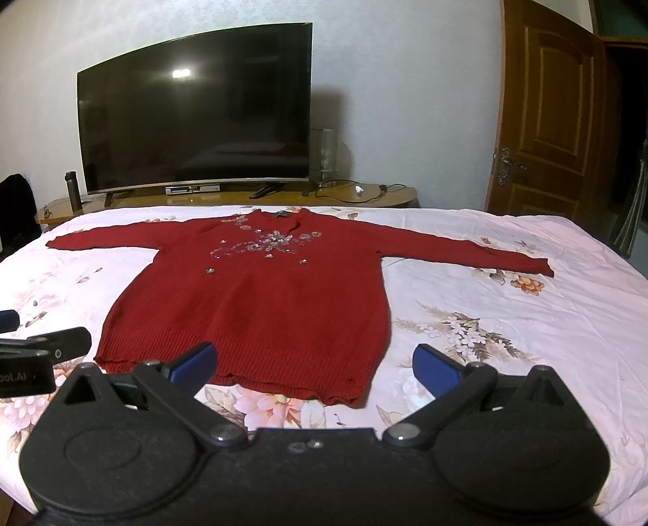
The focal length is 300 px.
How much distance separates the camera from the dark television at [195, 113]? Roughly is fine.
1.06 m
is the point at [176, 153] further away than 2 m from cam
No
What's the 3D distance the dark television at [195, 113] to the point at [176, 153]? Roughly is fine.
0.20 m
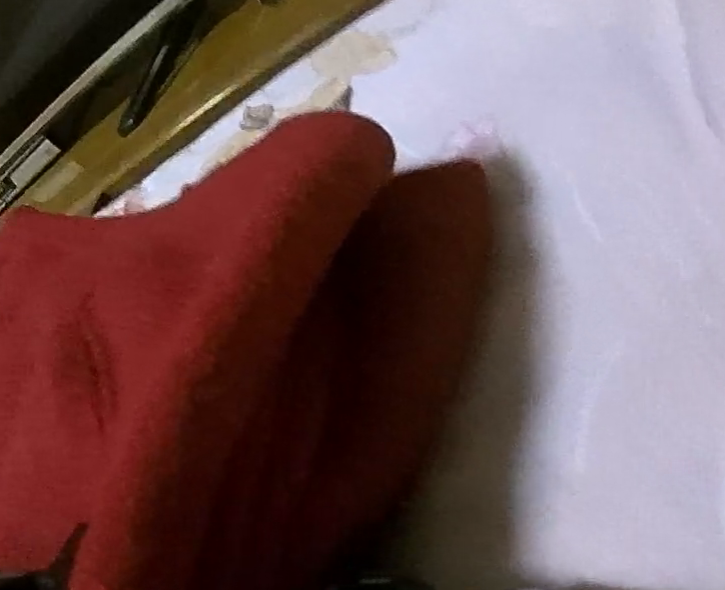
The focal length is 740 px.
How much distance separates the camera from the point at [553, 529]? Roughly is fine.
0.13 m
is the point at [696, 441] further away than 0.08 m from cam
Yes
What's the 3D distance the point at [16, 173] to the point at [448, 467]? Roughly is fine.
0.96 m
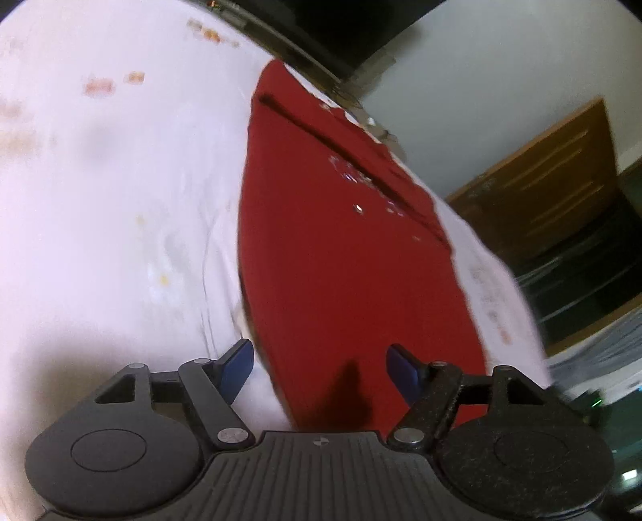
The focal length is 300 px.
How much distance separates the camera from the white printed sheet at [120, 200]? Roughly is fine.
0.12 m
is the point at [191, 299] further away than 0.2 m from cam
No
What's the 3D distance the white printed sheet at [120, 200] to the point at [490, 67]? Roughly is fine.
1.55 m
